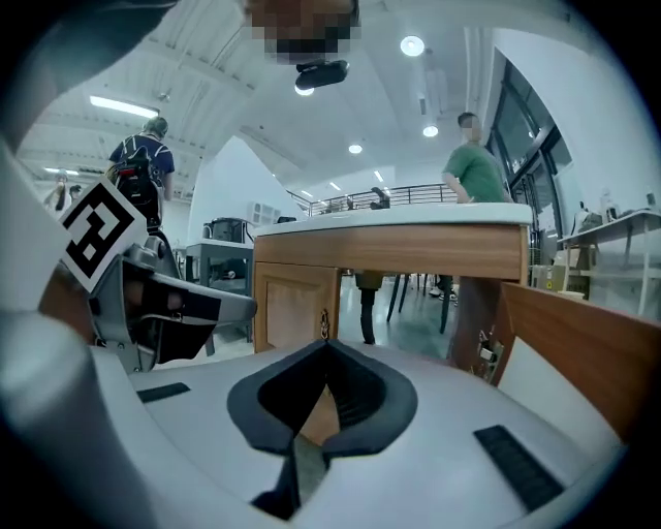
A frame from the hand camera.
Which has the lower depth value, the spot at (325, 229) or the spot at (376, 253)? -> the spot at (376, 253)
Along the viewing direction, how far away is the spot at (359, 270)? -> 10.1 inches
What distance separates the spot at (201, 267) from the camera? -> 31.3 inches
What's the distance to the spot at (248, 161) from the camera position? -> 125.5 inches
